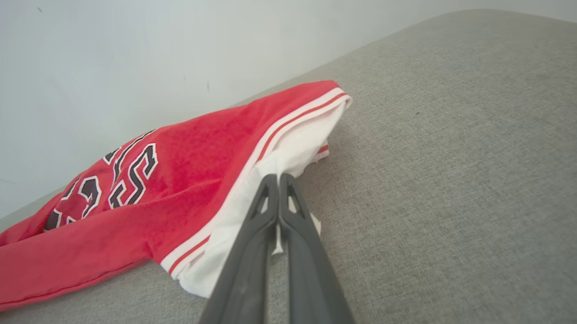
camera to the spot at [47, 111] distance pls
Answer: 48.1 centimeters
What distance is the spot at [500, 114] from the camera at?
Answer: 16.0 centimeters
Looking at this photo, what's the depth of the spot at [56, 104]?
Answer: 47.5 centimeters
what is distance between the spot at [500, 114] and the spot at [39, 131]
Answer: 75.0 centimeters
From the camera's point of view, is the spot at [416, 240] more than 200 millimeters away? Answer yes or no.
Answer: no
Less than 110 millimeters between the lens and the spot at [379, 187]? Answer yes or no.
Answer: no
